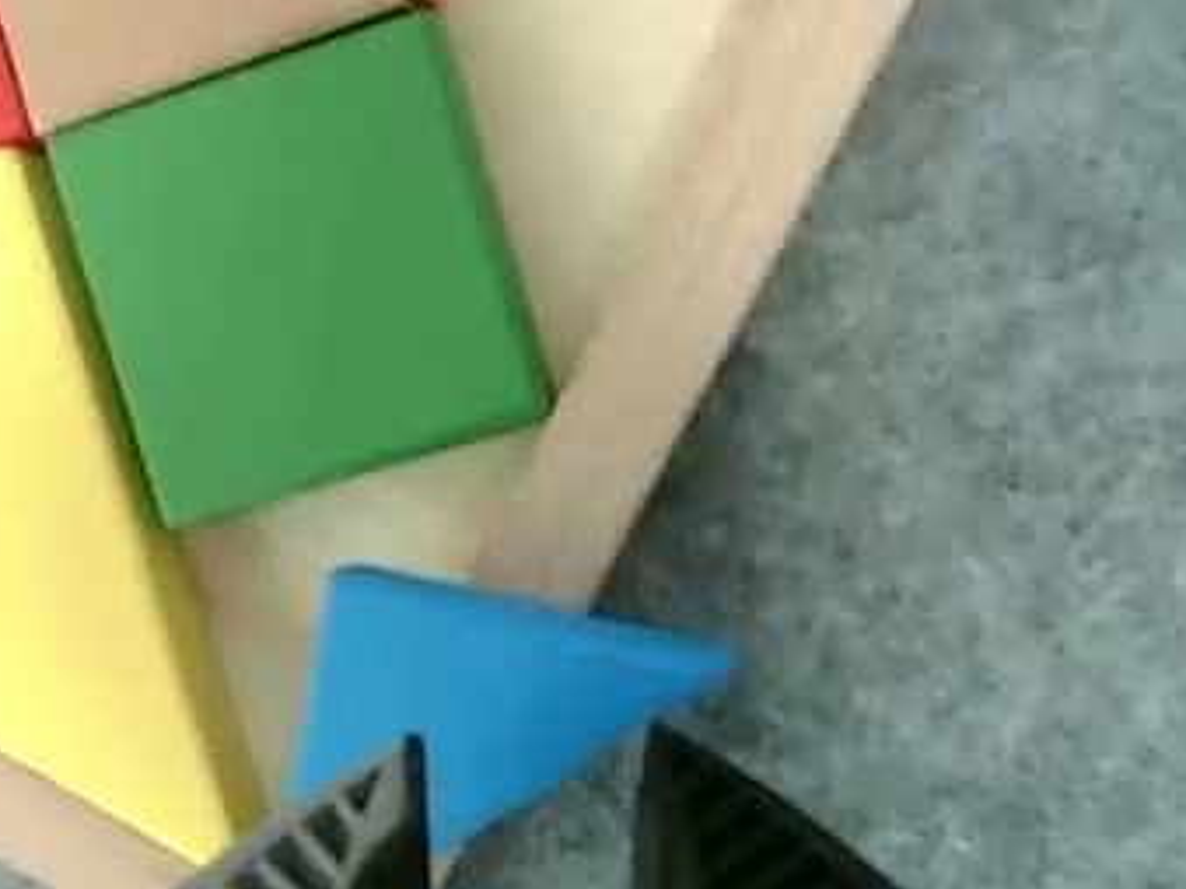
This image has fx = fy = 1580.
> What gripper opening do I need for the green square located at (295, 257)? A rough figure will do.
That'd be about 4 cm.
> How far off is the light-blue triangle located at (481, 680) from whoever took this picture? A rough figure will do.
13 cm or so.
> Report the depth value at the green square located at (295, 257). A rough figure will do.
Its depth is about 13 cm.
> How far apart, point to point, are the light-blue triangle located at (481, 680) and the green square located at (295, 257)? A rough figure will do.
Somewhere around 4 cm.
